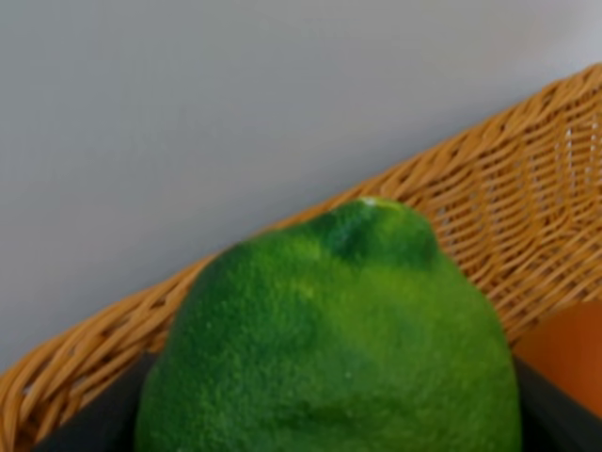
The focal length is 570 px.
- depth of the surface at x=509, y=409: 9 centimetres.
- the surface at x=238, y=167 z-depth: 23 centimetres.
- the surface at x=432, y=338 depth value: 9 centimetres.
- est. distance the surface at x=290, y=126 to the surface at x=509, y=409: 16 centimetres.
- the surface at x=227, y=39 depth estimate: 20 centimetres.
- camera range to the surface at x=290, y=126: 23 centimetres.
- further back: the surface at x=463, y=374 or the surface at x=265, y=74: The surface at x=265, y=74.
